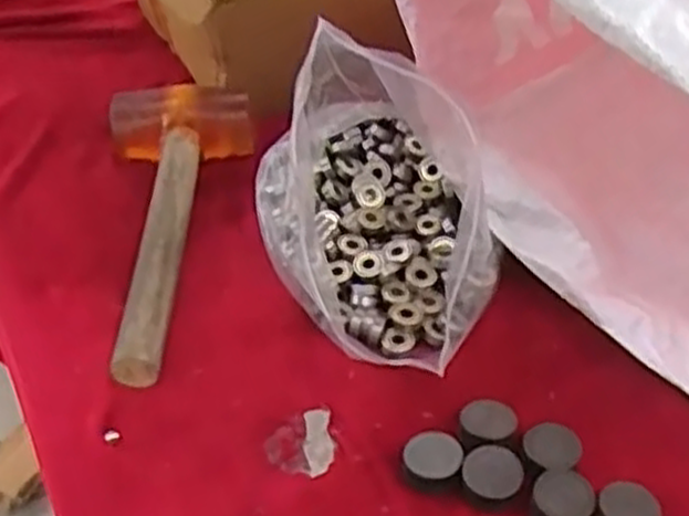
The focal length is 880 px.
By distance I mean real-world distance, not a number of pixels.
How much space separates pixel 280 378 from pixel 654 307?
24.8 cm

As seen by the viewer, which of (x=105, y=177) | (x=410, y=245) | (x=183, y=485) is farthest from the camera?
(x=105, y=177)

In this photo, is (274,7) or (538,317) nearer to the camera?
(538,317)

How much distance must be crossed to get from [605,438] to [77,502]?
304mm

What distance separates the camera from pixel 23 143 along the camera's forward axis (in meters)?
0.735

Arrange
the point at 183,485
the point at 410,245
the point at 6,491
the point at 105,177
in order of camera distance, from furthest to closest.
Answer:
the point at 6,491 > the point at 105,177 > the point at 410,245 > the point at 183,485

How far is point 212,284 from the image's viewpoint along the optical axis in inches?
24.80

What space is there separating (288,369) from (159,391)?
80 mm

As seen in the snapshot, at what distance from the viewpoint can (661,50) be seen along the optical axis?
48.3cm

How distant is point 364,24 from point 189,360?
349 mm

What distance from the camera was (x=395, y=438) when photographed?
0.507 m

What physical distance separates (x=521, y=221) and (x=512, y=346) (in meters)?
0.098

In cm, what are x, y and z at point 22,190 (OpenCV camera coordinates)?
(-24.7, -5.1, 70.1)

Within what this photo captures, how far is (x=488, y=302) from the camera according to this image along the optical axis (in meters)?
0.573

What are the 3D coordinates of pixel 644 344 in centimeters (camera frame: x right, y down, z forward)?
(18.9, 5.4, 53.9)

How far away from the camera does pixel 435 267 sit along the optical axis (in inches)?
23.32

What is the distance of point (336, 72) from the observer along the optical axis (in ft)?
1.926

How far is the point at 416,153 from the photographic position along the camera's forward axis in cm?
68.0

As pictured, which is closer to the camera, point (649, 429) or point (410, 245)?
point (649, 429)

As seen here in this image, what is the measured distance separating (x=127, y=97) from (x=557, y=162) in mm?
346

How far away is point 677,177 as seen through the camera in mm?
680

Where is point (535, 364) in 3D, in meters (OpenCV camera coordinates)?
(0.120, 0.067, 0.541)

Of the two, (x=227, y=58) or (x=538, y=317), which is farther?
(x=227, y=58)
